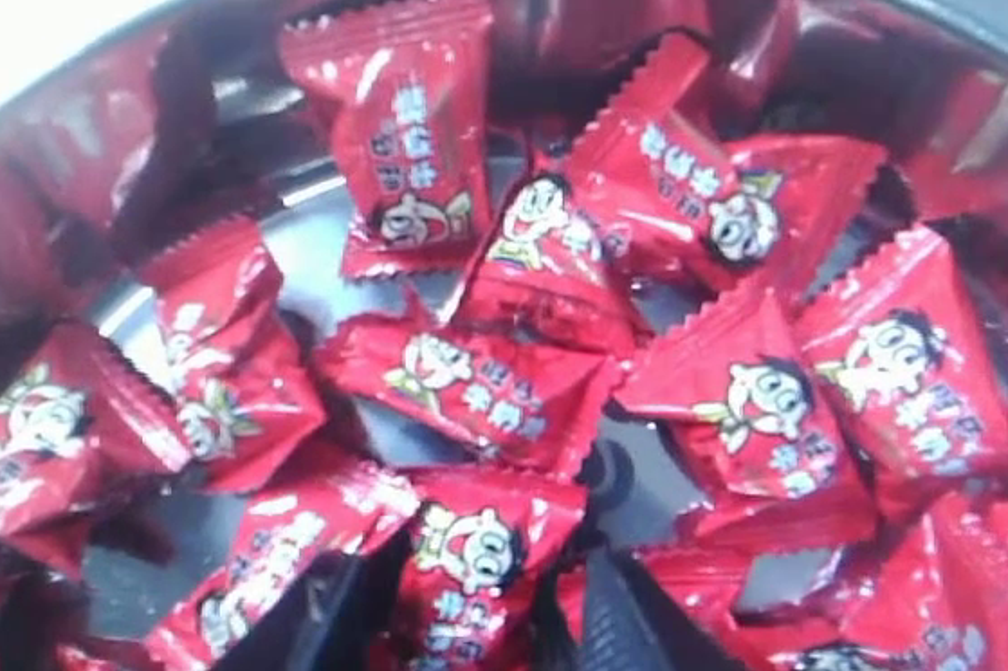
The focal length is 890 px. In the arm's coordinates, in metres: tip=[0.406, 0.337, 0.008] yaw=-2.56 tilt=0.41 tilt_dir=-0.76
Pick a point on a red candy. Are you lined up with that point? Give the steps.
Red candy: at (451, 659)
Going straight down, the gripper lands at: (480, 608)
Gap right in the picture ≈ -0.004 m
Gap up in the picture ≈ -0.007 m
Picture right, in the arm's axes = (cos(yaw), sin(yaw)) = (cos(-2.56), sin(-2.56)) = (-0.836, -0.549)
Picture up, in the arm's axes = (-sin(yaw), cos(yaw)) = (0.549, -0.836)
Move = gap right × picture right + gap up × picture up = -0.004 × (-0.836, -0.549) + (-0.007) × (0.549, -0.836) = (0.000, 0.008) m
New position = tip + move = (0.406, 0.337) + (0.000, 0.008) = (0.406, 0.345) m
Length of the move = √(0.000² + 0.008²) = 0.008 m
Lined up (within 0.02 m)? 0.008 < 0.02, so yes
